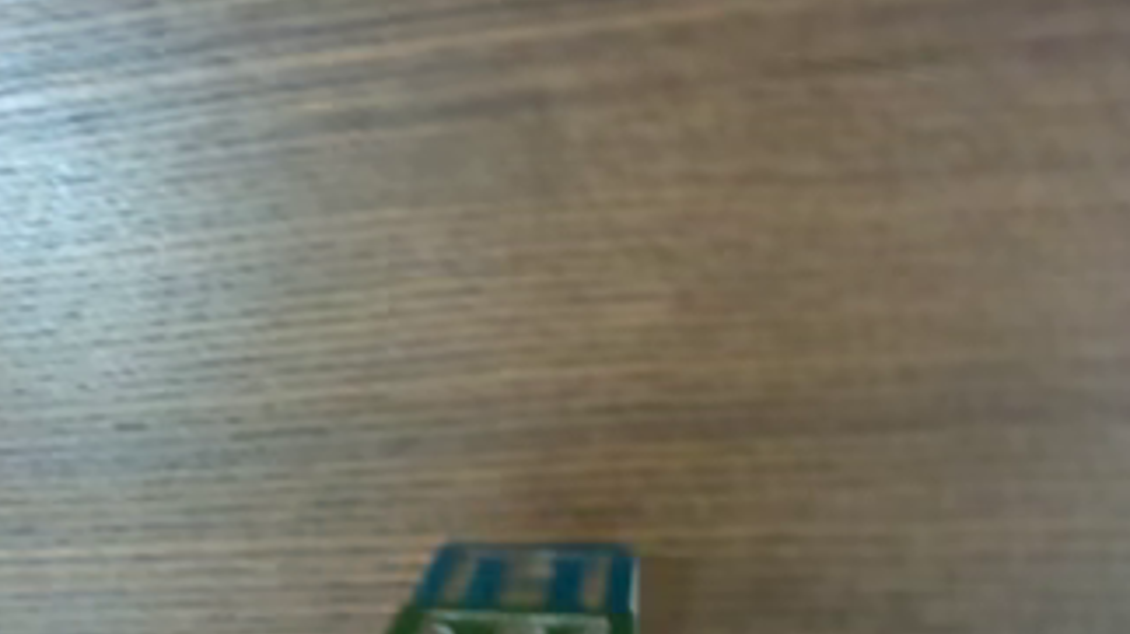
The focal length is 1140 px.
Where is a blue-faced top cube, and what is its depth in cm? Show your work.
Pixel: (488, 576)
Edge pixels: (425, 579), (634, 579)
Size in the image = 634 - 425 = 209 px
Actual size ≈ 2.9 cm
Depth = focal length · actual size / size in the image = 1140 · 2.9 / 209 = 15.8 cm
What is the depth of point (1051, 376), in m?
0.158
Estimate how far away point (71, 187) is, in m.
0.168
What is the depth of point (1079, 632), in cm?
16.7
